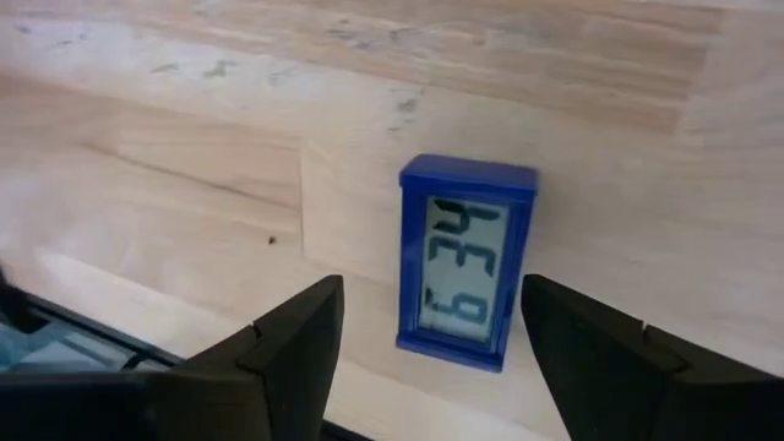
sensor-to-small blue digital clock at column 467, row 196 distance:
10 cm.
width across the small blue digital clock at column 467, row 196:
3 cm.
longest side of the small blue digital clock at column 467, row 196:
6 cm.
